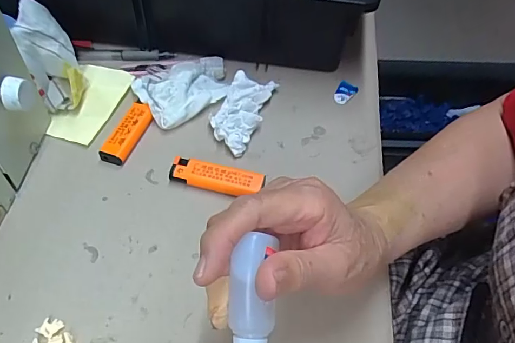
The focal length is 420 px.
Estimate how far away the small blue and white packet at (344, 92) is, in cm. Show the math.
Edges: (349, 83), (339, 104)
Physical size ≈ 2.4 cm
Size in the image = √((349 − 339)² + (104 − 83)²) = 23 px
Depth = focal length × physical size / size in the image = 420 × 2.4 / 23 = 43.8 cm
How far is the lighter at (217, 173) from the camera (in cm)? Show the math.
Edges: (171, 166), (262, 187)
Physical size ≈ 8.0 cm
Size in the image = √((262 − 171)² + (187 − 166)²) = 93 px
Depth = focal length × physical size / size in the image = 420 × 8.0 / 93 = 36.1 cm
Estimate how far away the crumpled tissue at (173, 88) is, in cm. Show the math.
Edges: (134, 93), (223, 61)
Physical size ≈ 9.5 cm
Size in the image = √((223 − 134)² + (93 − 61)²) = 95 px
Depth = focal length × physical size / size in the image = 420 × 9.5 / 95 = 42.0 cm
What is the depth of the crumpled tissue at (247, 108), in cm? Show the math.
Edges: (274, 81), (233, 156)
Physical size ≈ 8.1 cm
Size in the image = √((274 − 233)² + (156 − 81)²) = 85 px
Depth = focal length × physical size / size in the image = 420 × 8.1 / 85 = 40.0 cm
